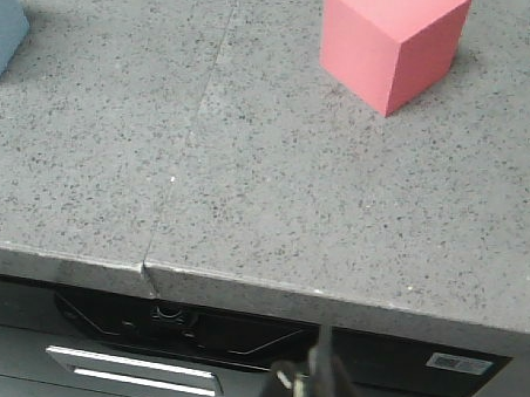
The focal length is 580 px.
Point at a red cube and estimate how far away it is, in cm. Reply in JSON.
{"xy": [392, 31], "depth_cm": 32.0}
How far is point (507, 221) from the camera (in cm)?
33.1
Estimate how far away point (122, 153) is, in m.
0.350
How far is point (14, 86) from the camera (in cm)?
37.5
